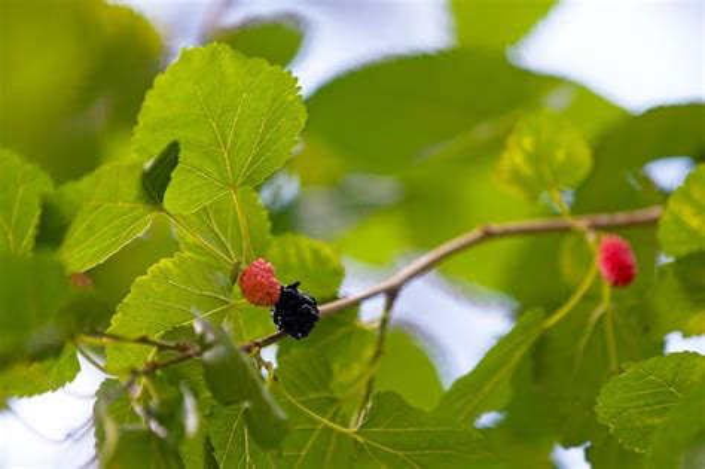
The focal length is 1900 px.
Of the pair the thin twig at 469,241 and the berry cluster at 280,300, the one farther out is the thin twig.
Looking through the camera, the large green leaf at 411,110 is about 79.0 cm away.
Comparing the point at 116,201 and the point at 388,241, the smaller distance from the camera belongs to the point at 116,201.
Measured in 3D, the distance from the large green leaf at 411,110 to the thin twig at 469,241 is 18.3 cm.
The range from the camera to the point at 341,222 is 80.1 cm.
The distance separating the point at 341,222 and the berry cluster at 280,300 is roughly 32.7 cm.
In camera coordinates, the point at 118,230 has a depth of 47.2 cm.
